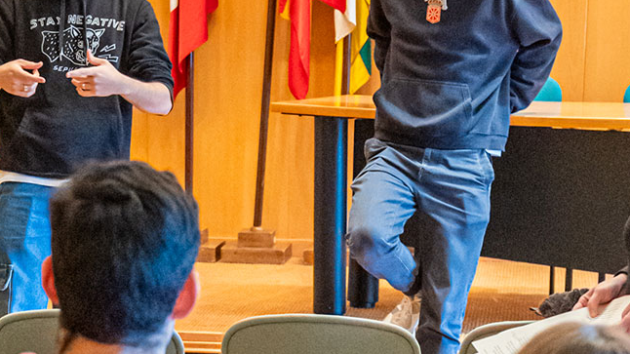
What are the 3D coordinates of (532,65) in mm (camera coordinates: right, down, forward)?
(678, -347, 3214)

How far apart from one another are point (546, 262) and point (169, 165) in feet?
7.95

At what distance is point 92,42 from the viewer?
3.03 meters

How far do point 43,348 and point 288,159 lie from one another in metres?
3.34

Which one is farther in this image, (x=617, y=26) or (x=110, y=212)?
(x=617, y=26)

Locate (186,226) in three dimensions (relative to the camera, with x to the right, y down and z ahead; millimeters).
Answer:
(-145, 56, 1138)

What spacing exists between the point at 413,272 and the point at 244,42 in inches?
100

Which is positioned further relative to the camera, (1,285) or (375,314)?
(375,314)

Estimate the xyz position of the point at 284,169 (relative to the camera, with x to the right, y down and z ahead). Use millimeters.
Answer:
(-168, -43, 5519)

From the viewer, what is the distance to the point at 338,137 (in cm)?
366

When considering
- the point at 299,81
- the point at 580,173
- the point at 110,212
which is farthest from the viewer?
the point at 299,81

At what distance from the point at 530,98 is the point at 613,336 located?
7.62 feet

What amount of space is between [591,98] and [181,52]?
6.97ft

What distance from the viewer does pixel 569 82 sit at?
5.34 m

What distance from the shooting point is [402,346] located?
215 cm

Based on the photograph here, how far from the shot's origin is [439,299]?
315 cm

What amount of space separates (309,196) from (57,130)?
2.66 m

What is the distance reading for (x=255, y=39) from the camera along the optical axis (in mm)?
5430

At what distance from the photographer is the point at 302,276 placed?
16.1 ft

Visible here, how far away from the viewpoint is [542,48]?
3180 millimetres

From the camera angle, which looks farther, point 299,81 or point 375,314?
point 299,81

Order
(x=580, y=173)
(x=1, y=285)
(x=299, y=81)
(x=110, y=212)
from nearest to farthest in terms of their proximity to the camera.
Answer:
1. (x=110, y=212)
2. (x=1, y=285)
3. (x=580, y=173)
4. (x=299, y=81)

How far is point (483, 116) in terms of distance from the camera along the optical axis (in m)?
3.13
